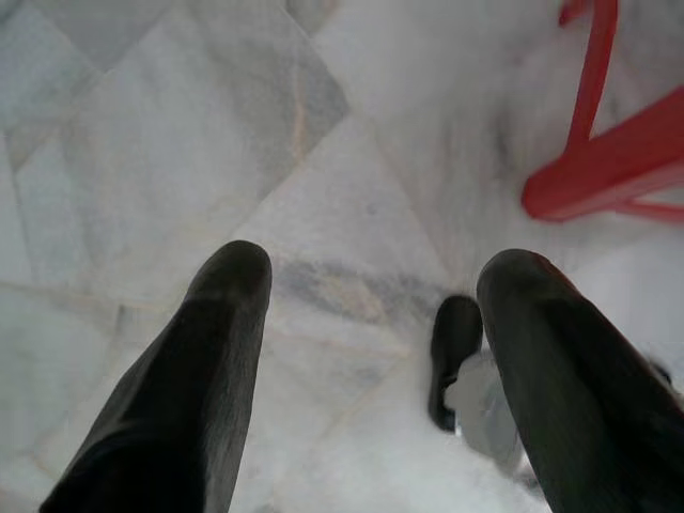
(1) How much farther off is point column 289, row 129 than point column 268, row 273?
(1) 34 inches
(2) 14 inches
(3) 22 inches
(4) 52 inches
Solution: 3
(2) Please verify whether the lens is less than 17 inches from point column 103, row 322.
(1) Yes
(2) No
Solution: 2
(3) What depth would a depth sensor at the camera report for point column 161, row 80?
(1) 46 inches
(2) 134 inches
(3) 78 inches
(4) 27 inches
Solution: 4
